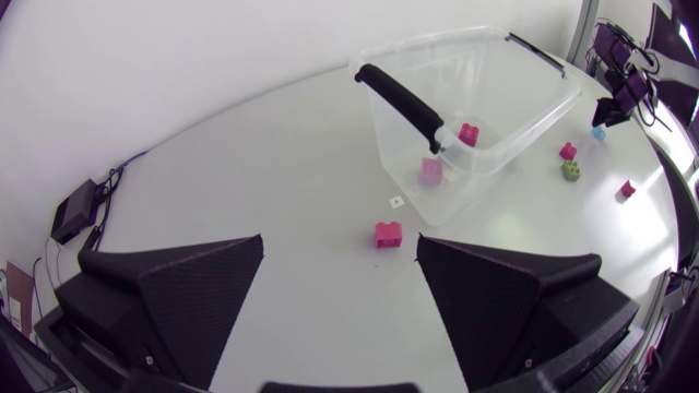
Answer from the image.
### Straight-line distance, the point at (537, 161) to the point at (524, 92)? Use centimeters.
Close to 13.1 centimeters.

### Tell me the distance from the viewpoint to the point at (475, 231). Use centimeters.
29.4 centimeters or so.

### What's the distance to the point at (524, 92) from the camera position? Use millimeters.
300 millimeters.

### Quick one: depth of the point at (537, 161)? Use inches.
About 13.5 inches from the camera.

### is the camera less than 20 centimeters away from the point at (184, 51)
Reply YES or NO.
NO.

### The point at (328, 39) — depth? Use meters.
Close to 0.504 meters.

